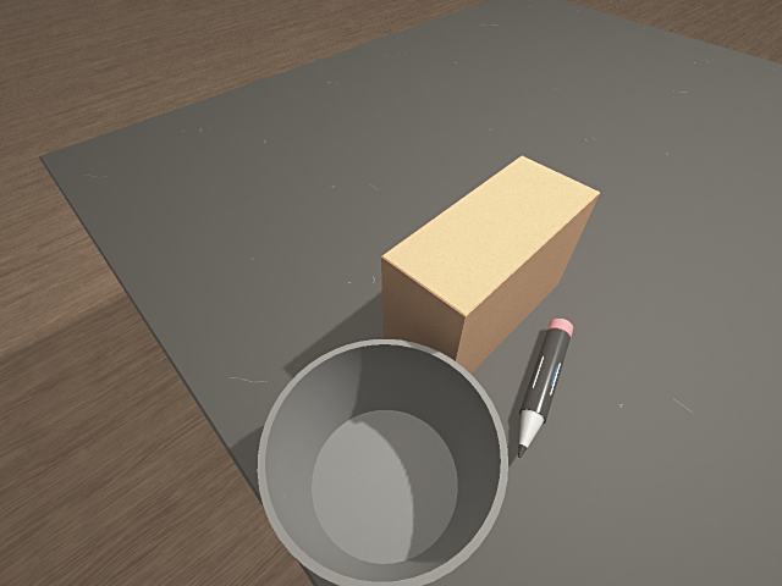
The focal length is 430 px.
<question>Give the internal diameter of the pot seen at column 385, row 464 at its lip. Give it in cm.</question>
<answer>about 11.5 centimetres</answer>
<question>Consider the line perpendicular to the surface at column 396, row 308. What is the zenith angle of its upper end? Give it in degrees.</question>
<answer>about 90 deg</answer>
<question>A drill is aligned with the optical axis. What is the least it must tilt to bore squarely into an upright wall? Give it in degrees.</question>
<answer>about 50 deg</answer>
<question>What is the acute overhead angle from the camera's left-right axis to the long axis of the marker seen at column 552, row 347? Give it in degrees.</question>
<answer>about 63 deg</answer>
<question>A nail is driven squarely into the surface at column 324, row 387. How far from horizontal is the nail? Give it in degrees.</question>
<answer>about 12 deg</answer>
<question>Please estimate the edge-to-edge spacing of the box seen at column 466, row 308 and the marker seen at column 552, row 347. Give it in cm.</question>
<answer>about 1.8 centimetres</answer>
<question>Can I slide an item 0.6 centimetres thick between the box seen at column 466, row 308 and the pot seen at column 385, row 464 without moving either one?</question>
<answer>yes</answer>
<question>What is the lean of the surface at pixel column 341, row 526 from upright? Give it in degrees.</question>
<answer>about 90 deg</answer>
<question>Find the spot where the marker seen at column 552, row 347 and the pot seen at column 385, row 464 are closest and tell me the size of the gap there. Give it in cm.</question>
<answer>about 3.5 centimetres</answer>
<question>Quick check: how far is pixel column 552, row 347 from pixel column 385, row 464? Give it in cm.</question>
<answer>about 14.3 centimetres</answer>
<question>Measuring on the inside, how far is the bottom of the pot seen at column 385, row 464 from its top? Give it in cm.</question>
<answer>about 5.9 centimetres</answer>
